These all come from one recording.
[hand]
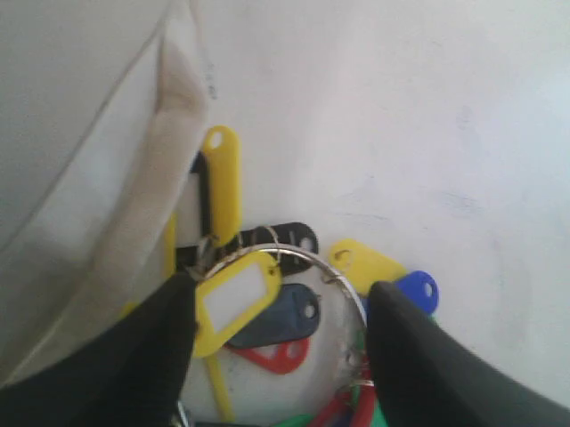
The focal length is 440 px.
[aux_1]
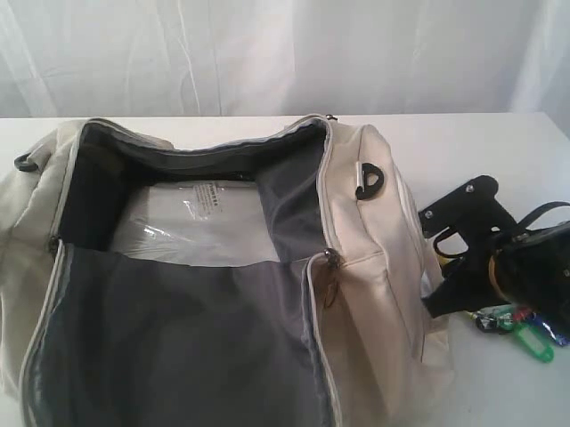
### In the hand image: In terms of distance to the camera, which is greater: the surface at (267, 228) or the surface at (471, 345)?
The surface at (471, 345).

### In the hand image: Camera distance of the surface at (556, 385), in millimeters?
252 mm.

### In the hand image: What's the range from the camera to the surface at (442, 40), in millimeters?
284 mm.

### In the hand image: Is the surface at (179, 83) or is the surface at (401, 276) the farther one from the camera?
The surface at (401, 276).

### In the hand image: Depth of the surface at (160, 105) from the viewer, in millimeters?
151 mm.

